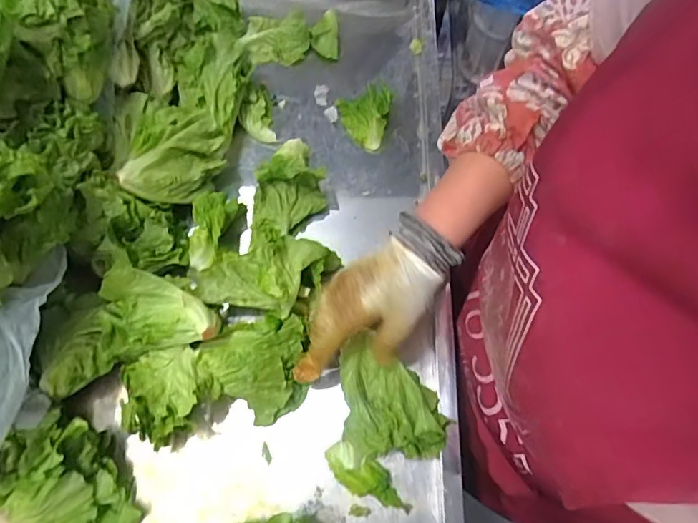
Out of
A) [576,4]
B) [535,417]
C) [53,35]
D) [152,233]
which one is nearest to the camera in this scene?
[535,417]

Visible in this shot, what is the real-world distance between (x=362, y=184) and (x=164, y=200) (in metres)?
0.22

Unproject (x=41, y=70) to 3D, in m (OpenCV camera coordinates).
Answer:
(-0.268, -0.166, 0.433)

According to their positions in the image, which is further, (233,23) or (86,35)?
(233,23)

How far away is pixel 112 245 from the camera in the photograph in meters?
0.47

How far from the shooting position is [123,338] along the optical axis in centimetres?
45.3

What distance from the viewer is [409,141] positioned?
59.1 cm

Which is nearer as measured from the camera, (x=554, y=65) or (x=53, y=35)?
(x=554, y=65)

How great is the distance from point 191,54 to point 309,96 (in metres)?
0.14

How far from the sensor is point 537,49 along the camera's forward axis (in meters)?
0.39

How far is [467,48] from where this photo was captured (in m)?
0.82

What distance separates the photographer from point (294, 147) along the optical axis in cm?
56.8

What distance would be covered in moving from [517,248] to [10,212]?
1.180 ft

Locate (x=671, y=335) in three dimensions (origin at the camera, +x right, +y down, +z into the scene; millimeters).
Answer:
(131, 30, 204)

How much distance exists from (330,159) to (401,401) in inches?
11.36

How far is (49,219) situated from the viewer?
413 millimetres

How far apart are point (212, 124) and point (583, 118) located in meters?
0.38

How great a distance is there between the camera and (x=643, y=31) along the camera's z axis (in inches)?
10.19

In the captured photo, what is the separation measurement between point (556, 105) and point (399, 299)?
0.19m

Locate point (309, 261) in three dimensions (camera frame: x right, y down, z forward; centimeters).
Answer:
(-3.9, 0.0, 49.0)

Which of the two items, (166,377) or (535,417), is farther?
(166,377)

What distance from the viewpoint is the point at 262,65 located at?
0.63m

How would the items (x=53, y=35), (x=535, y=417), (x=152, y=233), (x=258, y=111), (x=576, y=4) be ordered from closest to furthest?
(x=535, y=417) → (x=576, y=4) → (x=53, y=35) → (x=152, y=233) → (x=258, y=111)
